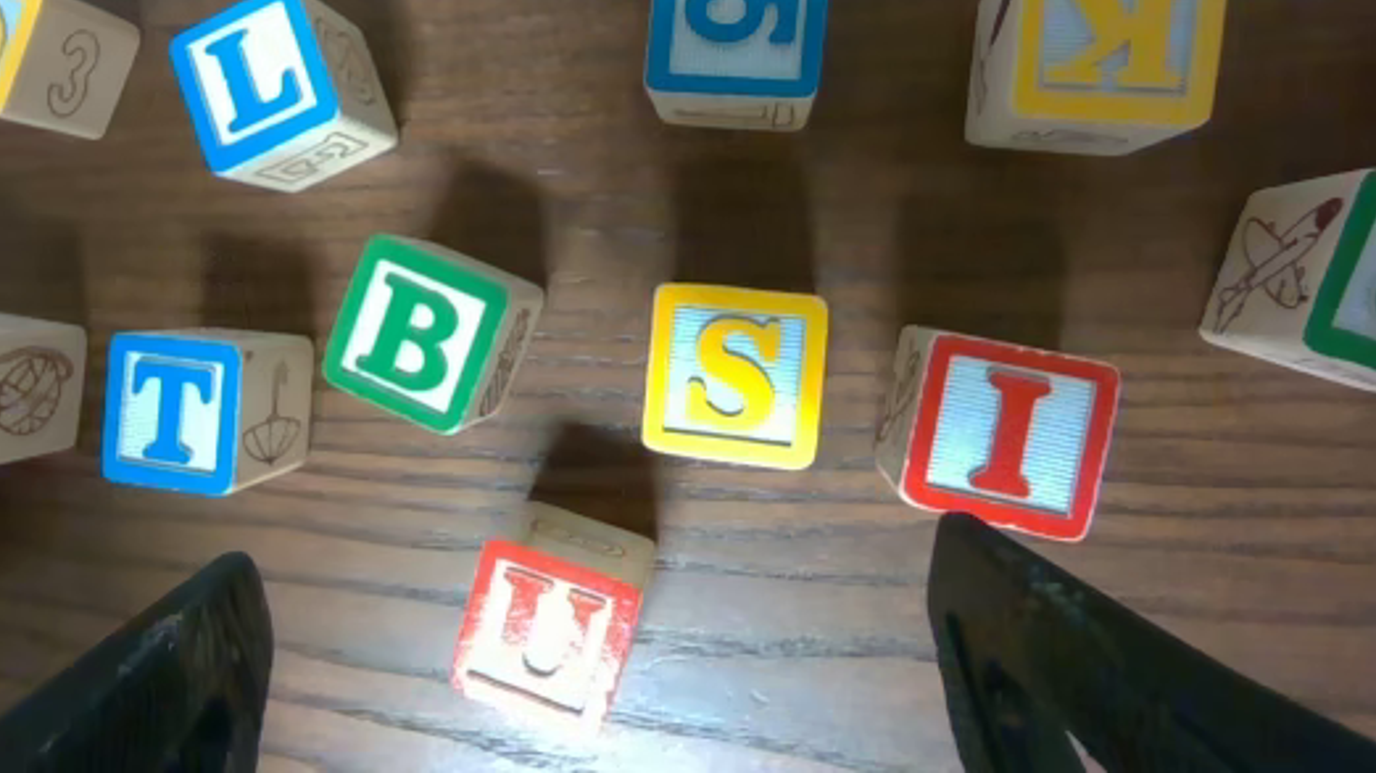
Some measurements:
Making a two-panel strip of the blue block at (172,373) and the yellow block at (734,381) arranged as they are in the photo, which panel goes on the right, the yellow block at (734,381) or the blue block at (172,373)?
The yellow block
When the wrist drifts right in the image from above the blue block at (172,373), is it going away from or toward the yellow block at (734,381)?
Toward
